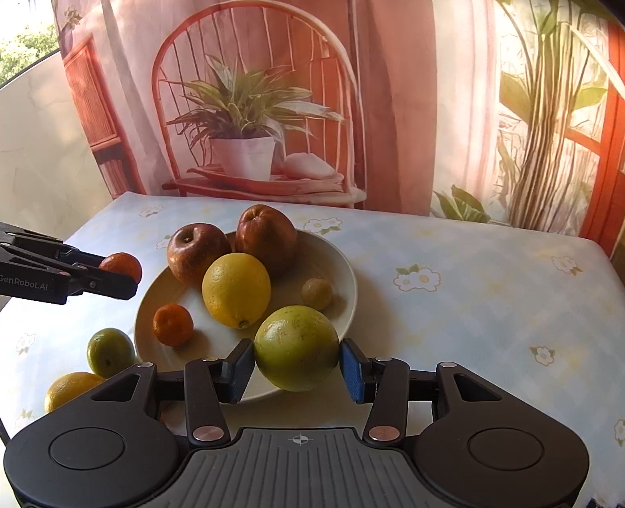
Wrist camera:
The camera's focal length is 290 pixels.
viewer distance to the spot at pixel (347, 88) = 383 millimeters
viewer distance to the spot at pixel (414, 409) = 161 millimeters
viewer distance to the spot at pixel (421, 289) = 261 millimeters
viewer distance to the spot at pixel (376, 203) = 498 millimeters
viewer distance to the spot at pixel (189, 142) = 539 millimeters
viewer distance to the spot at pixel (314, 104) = 414 millimeters
